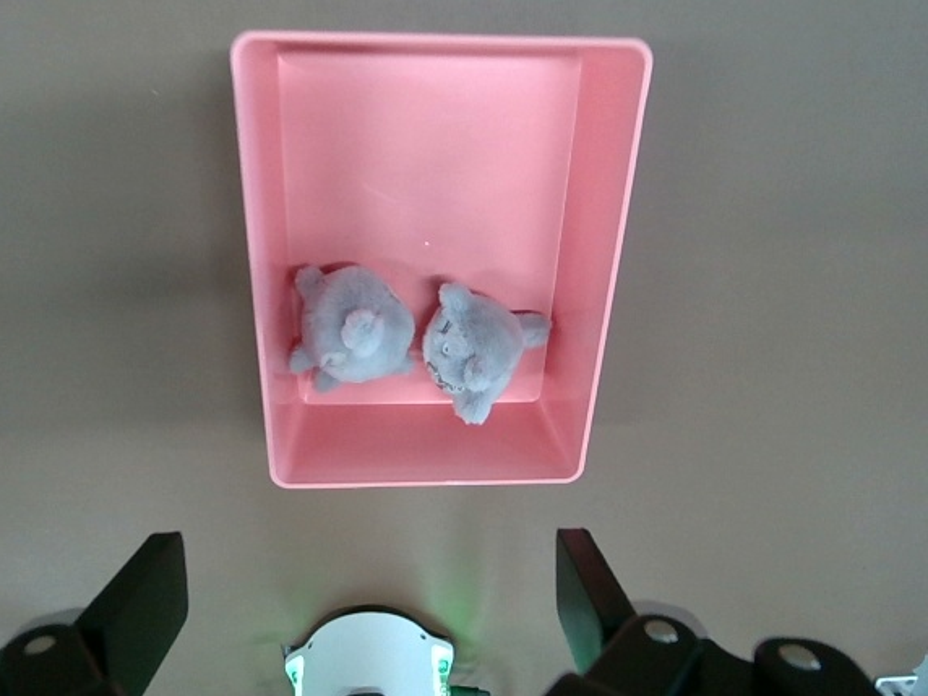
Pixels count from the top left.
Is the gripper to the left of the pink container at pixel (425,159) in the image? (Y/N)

Y

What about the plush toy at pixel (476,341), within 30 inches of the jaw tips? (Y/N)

Y

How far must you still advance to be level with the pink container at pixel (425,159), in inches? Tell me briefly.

Approximately 13.0 inches.

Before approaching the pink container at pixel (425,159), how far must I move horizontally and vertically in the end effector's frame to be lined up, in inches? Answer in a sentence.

You'd move 0.9 inches right and 5.4 inches up.

